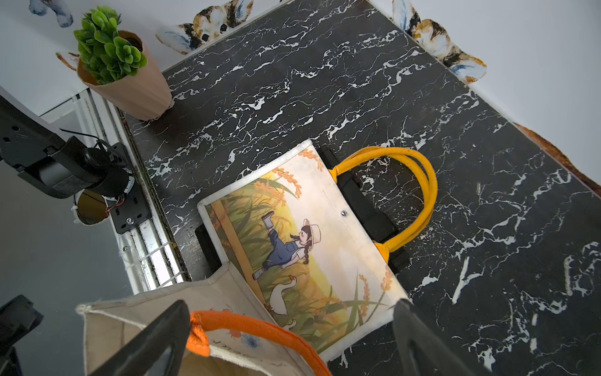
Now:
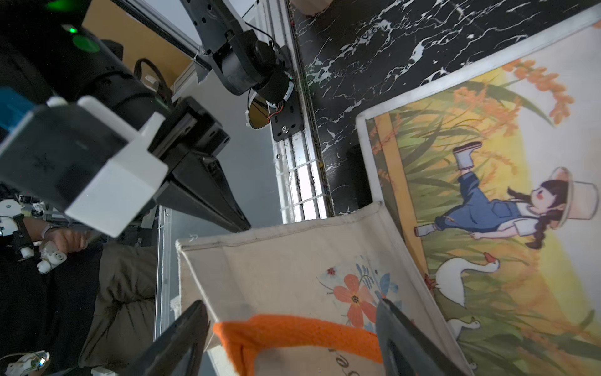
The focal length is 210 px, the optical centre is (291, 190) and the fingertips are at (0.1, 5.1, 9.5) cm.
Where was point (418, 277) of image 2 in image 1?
[262, 307]
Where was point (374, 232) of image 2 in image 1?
[228, 285]
